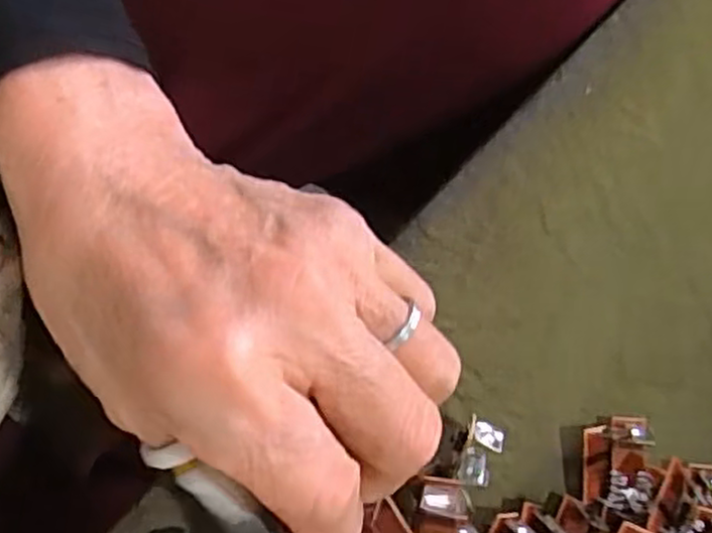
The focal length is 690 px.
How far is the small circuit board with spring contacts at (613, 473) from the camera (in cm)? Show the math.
Endpoints: (617, 417), (618, 514)
True span ≈ 2.9 cm
Span in pixels = √((618 − 617)² + (514 − 417)²) = 97 px
Distance from the camera = focal length × true span / span in pixels = 690 × 2.9 / 97 = 20.6 cm
